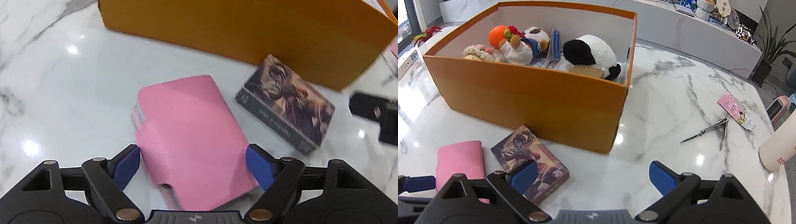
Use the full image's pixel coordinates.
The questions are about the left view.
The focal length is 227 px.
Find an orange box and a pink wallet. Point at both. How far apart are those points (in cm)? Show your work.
Orange box: pixel (224, 13), depth ≈ 18.3 cm
Pink wallet: pixel (191, 135), depth ≈ 15.2 cm
Difference in the image plane ≈ 10.0 cm
Depth difference = 18.3 - 15.2 = 3.1 cm
Straight-line distance = √(difference in the image plane² + depth difference²) = √(10.0² + 3.1²) = 10.5 cm
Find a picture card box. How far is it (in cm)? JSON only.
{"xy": [288, 102], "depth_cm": 18.4}
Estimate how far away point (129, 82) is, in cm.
19.6
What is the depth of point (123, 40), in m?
0.220
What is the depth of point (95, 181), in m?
0.079
